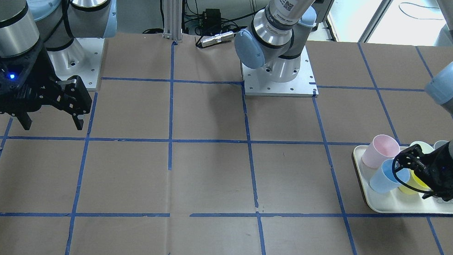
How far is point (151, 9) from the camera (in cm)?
231.9
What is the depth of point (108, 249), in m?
0.80
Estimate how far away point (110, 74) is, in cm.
109.5
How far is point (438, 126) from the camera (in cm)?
104.3
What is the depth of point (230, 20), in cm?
227.5
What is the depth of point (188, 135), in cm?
98.5
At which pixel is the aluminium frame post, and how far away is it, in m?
(173, 15), 1.109 m
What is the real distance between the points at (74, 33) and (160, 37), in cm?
33.7
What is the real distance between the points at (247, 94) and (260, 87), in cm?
5.0
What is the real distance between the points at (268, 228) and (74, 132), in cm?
63.1
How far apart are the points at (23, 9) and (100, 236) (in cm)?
57.1
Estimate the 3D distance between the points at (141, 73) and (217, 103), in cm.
28.4
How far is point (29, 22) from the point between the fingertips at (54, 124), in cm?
20.3
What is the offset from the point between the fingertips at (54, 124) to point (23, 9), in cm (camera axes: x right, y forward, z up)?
4.2, -18.3, 11.4
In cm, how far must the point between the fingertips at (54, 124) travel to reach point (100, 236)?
35.8
